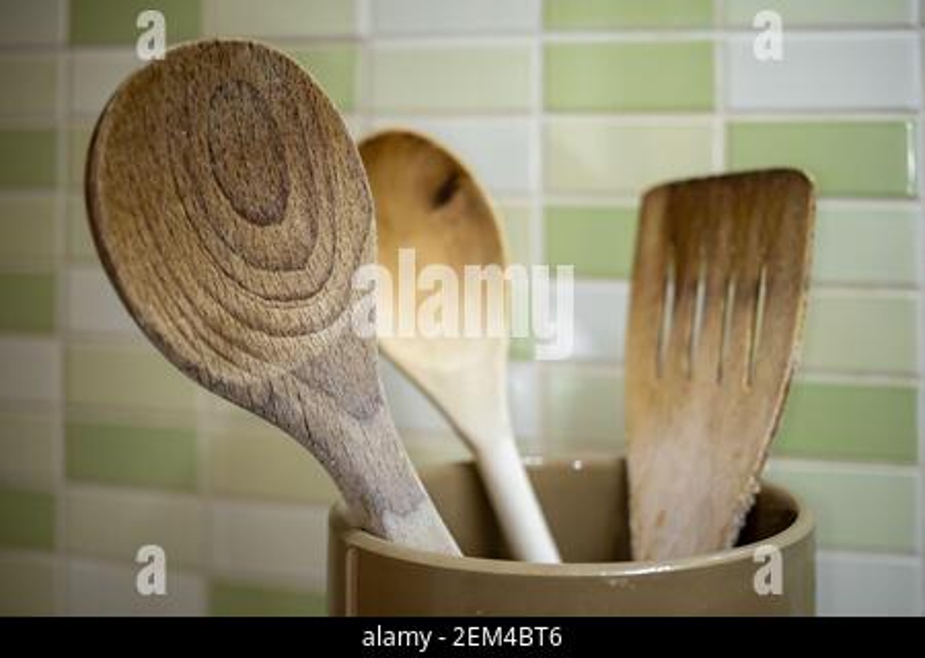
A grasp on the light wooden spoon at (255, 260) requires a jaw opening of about 6.4 cm.
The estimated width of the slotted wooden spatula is 5.0 cm.
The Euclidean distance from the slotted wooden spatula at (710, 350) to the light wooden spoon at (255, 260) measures 15.2 cm.
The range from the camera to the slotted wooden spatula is 44.9 cm.
